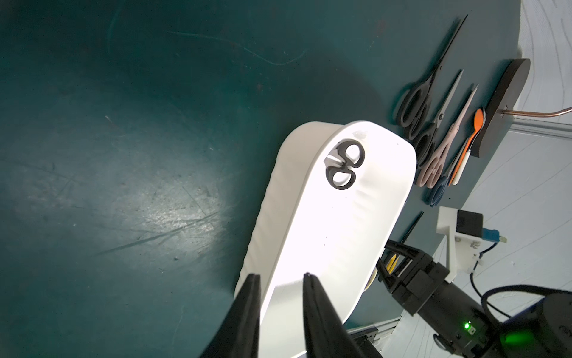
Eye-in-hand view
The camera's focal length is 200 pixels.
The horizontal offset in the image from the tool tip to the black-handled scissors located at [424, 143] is 23.8 cm to the right.
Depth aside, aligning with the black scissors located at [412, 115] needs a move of 18.1 cm to the right and 3.0 cm up.
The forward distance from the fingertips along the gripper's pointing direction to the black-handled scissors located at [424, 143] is 26.1 cm.
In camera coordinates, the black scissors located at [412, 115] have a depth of 28.1 cm.
